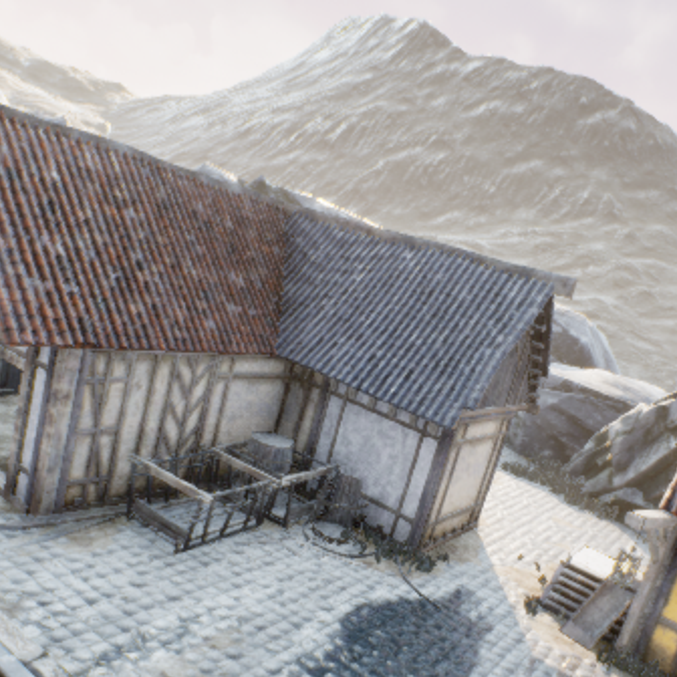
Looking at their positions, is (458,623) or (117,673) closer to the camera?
(117,673)

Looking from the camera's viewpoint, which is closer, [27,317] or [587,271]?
[27,317]

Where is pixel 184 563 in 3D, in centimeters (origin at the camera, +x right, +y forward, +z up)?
(-242, 1034, -365)

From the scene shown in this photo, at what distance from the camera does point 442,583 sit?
11.7m

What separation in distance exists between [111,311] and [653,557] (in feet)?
32.0

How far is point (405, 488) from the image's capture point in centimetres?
1270

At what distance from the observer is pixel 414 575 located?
11.7 m

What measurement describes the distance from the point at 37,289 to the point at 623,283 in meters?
69.7

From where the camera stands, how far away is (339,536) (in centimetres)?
1256

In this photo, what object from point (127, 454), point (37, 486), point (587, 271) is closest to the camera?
point (37, 486)

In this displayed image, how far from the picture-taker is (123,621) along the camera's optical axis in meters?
8.56

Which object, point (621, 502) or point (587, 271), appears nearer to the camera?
point (621, 502)

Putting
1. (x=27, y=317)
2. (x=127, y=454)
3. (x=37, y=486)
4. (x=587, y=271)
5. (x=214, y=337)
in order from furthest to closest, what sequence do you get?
(x=587, y=271) > (x=214, y=337) > (x=127, y=454) > (x=37, y=486) > (x=27, y=317)

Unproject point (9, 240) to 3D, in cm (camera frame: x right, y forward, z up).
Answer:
(-470, 1025, 133)

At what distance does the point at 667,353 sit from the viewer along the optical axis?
5395 centimetres

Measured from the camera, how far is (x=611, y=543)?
52.9 ft

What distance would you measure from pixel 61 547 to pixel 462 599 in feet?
22.1

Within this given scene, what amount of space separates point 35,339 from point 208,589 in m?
4.40

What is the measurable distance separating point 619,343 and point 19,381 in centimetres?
4847

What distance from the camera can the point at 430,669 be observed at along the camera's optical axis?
8891mm

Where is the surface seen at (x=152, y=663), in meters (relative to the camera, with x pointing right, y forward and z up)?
(-2.27, 7.86, -4.05)

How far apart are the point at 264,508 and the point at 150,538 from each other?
214 cm

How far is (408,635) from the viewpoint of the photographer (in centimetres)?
965
